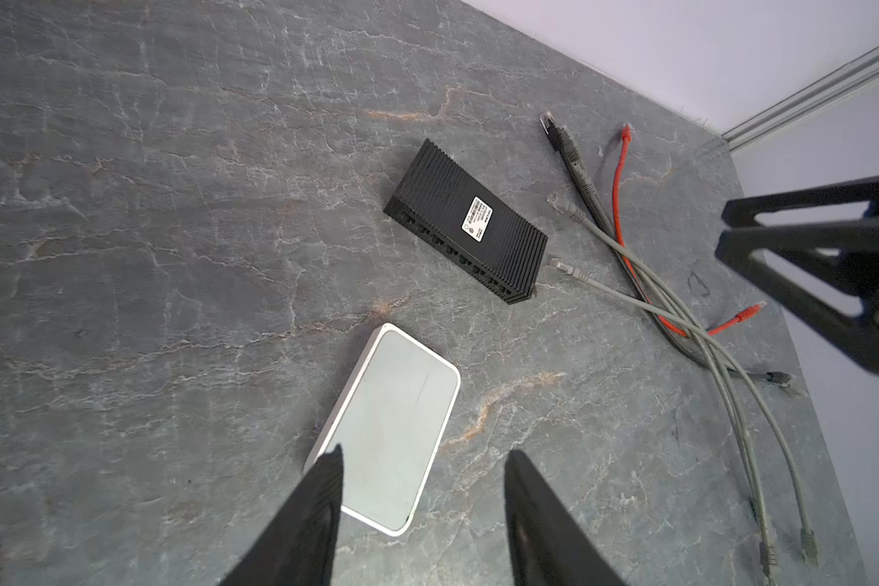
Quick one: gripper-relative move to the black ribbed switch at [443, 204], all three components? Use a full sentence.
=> You'd move 0.025 metres to the right, 0.014 metres up and 0.212 metres forward.
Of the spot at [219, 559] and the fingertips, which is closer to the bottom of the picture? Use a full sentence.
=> The spot at [219, 559] is nearer the bottom of the picture than the fingertips.
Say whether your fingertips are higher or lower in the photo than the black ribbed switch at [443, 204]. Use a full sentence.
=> In the photo, the fingertips appear lower than the black ribbed switch at [443, 204].
